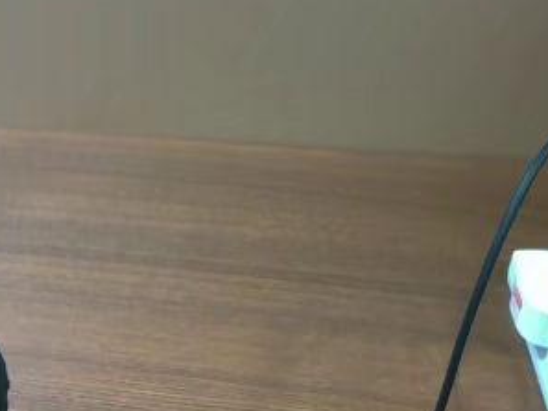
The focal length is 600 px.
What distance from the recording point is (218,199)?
53.9 centimetres

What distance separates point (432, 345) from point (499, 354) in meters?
0.040

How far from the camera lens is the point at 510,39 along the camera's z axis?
561 mm

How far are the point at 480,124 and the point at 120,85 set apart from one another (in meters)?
0.381

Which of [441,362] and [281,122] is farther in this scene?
[281,122]

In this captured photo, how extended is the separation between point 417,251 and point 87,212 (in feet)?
0.909

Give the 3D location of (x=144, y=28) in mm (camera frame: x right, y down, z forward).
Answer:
(-131, -181, 603)

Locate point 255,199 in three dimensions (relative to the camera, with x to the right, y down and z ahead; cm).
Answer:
(-1.6, -0.6, 54.0)

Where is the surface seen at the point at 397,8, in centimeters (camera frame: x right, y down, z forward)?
(12.0, -19.1, 56.1)

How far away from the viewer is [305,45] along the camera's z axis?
0.590 metres

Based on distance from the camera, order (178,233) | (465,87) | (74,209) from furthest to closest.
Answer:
(465,87) > (74,209) > (178,233)

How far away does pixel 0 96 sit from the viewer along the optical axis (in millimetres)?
663

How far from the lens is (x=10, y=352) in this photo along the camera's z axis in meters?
0.370

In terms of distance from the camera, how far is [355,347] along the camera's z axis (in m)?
0.375

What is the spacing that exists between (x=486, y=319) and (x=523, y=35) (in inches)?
11.96

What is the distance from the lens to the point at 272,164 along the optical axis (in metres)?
0.602

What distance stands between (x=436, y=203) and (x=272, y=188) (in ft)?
0.493

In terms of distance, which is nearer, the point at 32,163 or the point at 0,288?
the point at 0,288

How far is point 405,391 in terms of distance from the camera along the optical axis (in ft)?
1.128

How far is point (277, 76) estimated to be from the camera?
61.1cm

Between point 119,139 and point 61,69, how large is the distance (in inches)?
3.73

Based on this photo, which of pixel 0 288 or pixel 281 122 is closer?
pixel 0 288

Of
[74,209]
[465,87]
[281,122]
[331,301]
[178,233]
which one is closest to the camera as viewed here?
[331,301]
